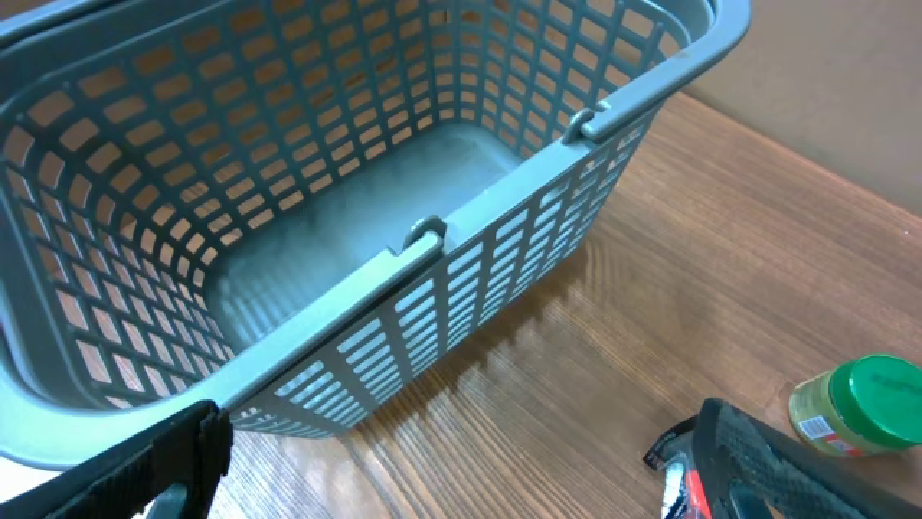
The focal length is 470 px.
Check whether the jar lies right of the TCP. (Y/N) Y.
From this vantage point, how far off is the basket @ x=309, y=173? About 487 millimeters.
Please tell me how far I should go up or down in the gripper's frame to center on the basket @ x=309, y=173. It's 60 millimeters down.
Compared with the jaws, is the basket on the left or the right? My answer: left.
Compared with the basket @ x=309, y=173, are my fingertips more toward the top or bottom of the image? The fingertips are nearer the bottom of the image than the basket @ x=309, y=173.
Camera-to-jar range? About 343 millimeters from the camera.
